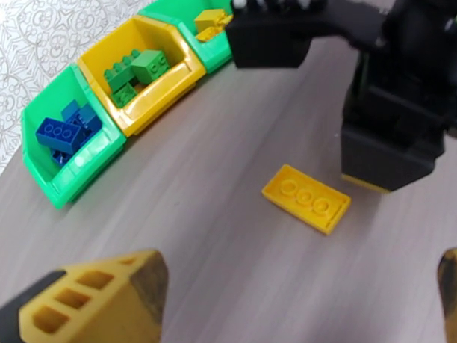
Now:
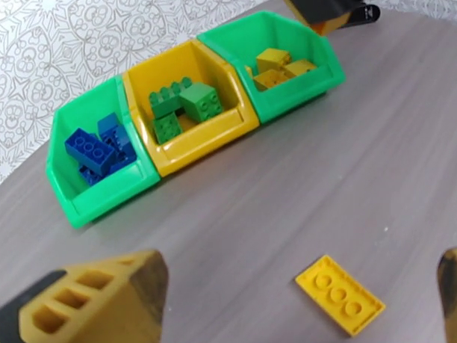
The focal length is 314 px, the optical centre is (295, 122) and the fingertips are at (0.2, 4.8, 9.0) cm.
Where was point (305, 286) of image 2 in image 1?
[272, 196]
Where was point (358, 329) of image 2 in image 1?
[330, 224]
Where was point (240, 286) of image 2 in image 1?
[215, 212]
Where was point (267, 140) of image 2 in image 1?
[216, 86]
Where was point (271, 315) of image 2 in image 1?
[249, 230]
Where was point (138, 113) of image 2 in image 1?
[97, 85]
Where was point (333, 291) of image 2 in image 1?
[299, 194]
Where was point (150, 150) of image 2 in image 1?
[113, 114]
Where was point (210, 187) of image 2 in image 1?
[173, 136]
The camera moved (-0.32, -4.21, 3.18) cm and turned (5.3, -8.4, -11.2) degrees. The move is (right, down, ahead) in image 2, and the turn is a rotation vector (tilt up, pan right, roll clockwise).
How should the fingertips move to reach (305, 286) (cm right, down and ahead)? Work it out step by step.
Same point in image 1: (272, 196)
Lens distortion: too large to triangulate
Depth by eye ≈ 20.8 cm
Right of the camera ≈ 0.7 cm
Down from the camera ≈ 12.2 cm
From the fingertips = (right, down, depth) - fingertips = (0.7, 12.2, 20.8) - (0.2, 4.8, 9.0) = (0.5, 7.4, 11.8) cm
If I closed now, would that point be between the fingertips? no
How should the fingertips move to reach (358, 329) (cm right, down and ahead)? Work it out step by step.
Same point in image 1: (330, 224)
Lens distortion: too large to triangulate
Depth by eye ≈ 17.2 cm
Right of the camera ≈ 4.3 cm
Down from the camera ≈ 14.0 cm
From the fingertips = (right, down, depth) - fingertips = (4.3, 14.0, 17.2) - (0.2, 4.8, 9.0) = (4.1, 9.2, 8.2) cm
If I closed now, would that point be between the fingertips? no
